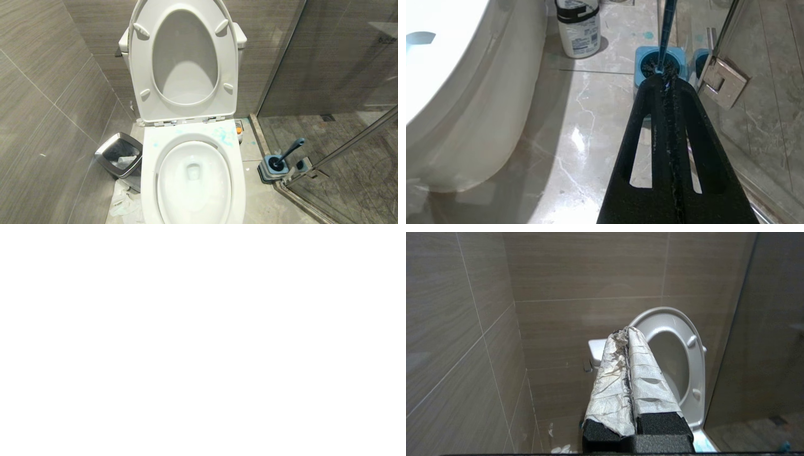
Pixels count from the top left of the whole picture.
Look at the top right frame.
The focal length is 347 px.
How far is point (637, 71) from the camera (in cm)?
64.9
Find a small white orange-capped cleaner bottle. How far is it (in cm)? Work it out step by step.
Pixel: (576, 14)
Opposite edges: (556, 11), (598, 5)
Size in the image = sqrt((598 - 556)^2 + (11 - 5)^2) = 42 px
Real size ≈ 9.0 cm
Depth = focal length * real size / size in the image = 347 * 9.0 / 42 = 74.4 cm
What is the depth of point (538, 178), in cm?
71.1
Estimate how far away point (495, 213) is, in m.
0.680
